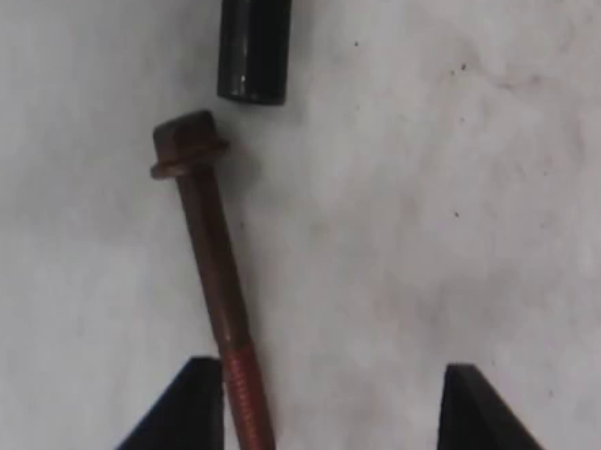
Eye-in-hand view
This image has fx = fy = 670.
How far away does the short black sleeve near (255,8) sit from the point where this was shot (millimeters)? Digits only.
147

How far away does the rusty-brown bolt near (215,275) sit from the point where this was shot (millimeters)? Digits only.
155

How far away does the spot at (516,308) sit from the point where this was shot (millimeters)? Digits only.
178

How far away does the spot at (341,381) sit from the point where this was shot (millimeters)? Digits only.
173

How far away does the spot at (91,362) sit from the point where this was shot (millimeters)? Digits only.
164

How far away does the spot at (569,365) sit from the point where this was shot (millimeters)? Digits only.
184

